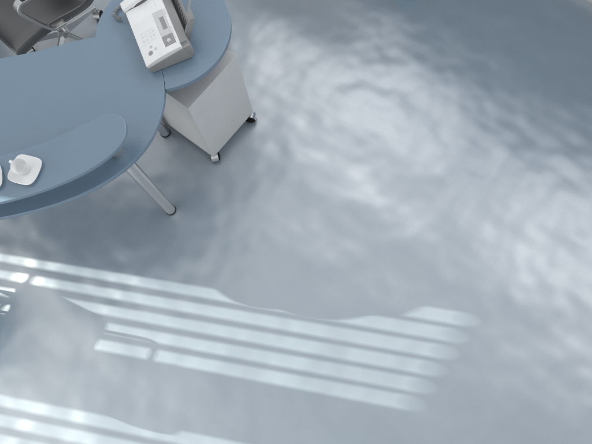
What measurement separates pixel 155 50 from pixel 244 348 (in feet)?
4.86

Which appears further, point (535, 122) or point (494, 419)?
point (535, 122)

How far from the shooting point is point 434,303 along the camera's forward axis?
2.62 m

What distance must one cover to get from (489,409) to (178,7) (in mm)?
2351

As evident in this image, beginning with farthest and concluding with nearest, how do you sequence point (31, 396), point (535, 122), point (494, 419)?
point (535, 122) → point (31, 396) → point (494, 419)

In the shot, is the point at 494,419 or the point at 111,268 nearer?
the point at 494,419

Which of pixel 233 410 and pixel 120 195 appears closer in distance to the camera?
pixel 233 410

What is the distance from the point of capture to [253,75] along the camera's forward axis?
3.09 metres

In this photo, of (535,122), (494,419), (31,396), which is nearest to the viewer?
(494,419)

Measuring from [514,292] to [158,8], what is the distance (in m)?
2.18

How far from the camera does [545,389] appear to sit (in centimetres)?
246

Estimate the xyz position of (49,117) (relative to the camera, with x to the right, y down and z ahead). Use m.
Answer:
(-1.07, -0.45, 2.22)

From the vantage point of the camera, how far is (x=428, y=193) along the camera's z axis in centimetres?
280

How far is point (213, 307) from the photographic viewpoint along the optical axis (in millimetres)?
2687

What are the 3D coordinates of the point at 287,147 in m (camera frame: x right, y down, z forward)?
(-0.05, -0.43, 2.94)

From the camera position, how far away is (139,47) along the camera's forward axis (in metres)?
2.29

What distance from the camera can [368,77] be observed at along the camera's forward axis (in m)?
3.04

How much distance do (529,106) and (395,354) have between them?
1.60 m

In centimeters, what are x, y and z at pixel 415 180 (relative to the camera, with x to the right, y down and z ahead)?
(66, -23, 283)

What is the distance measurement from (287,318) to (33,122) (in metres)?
1.49

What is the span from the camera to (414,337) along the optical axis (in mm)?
2577

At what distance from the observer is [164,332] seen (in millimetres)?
2663

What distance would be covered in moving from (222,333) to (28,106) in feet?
4.59
